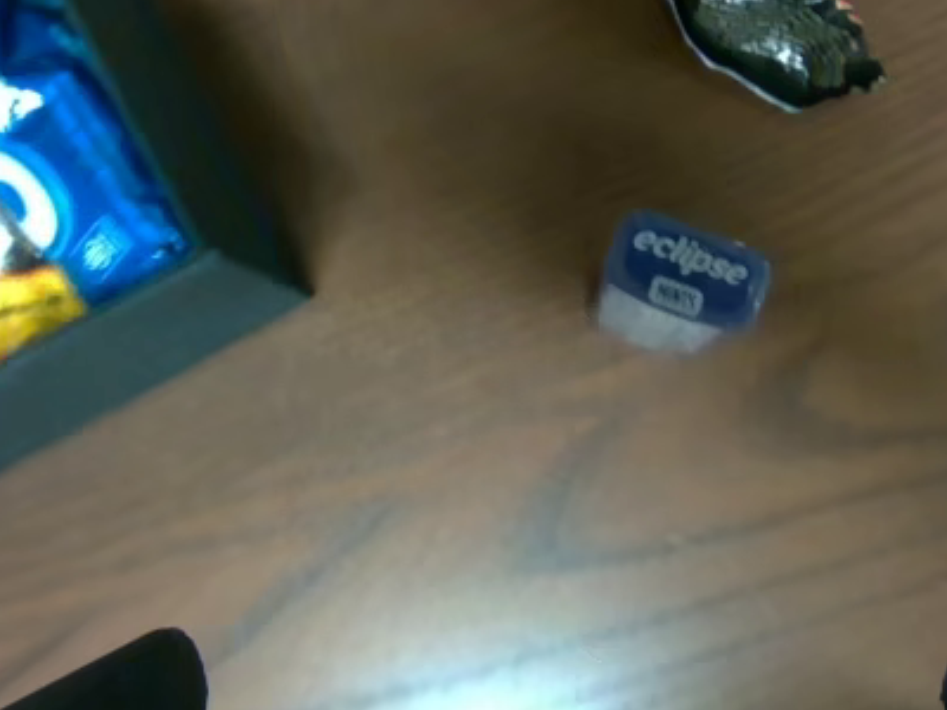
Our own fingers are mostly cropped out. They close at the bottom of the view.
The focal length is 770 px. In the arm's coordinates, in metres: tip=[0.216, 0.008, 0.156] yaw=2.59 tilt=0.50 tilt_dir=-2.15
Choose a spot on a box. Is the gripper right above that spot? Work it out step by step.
Box: at (84, 372)
Spot straight below the gripper: (563, 538)
Error right in the picture ≈ -0.134 m
Error up in the picture ≈ 0.050 m
Picture right, in the arm's axes = (cos(yaw), sin(yaw)) = (cos(2.59), sin(2.59)) = (-0.852, 0.524)
Picture up, in the arm's axes = (-sin(yaw), cos(yaw)) = (-0.524, -0.852)
Move = error right · picture right + error up · picture up = -0.134 · (-0.852, 0.524) + 0.050 · (-0.524, -0.852) = (0.088, -0.113) m
Goal = tip + move = (0.216, 0.008) + (0.088, -0.113) = (0.304, -0.105) m
Distance to move = √(0.088² + (-0.113)²) = 0.143 m
Lined up (within 0.02 m)? 0.143 ≥ 0.02, so no
